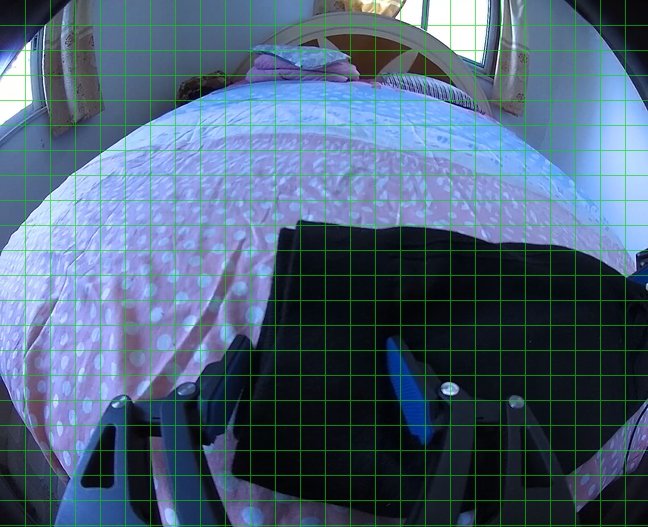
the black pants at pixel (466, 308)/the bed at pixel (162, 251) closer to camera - the black pants
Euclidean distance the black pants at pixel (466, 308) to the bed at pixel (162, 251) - 199mm
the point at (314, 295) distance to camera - 116mm
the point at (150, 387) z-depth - 92mm
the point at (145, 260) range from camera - 144mm
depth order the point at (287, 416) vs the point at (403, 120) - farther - the point at (403, 120)
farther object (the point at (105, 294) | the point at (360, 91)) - the point at (360, 91)
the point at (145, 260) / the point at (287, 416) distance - 140mm
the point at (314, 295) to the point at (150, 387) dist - 94mm
